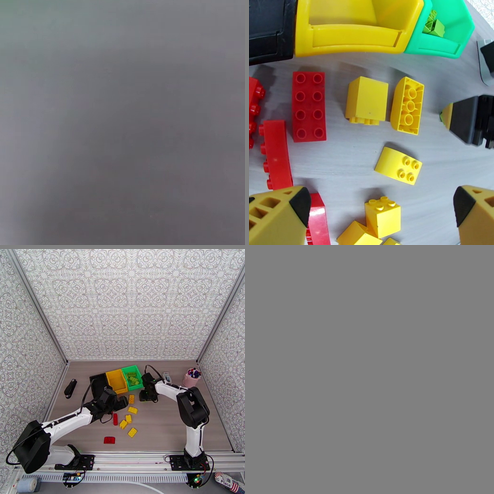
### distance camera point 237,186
Around 8.0cm.

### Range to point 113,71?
Maybe 8.1cm.

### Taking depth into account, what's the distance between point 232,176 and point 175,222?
roughly 1.6cm

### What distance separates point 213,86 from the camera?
Its depth is about 7.8cm.

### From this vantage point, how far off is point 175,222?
That's 8.3cm.

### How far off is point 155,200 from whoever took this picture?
Roughly 8.3cm from the viewpoint.

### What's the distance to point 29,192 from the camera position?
Roughly 8.8cm from the viewpoint.

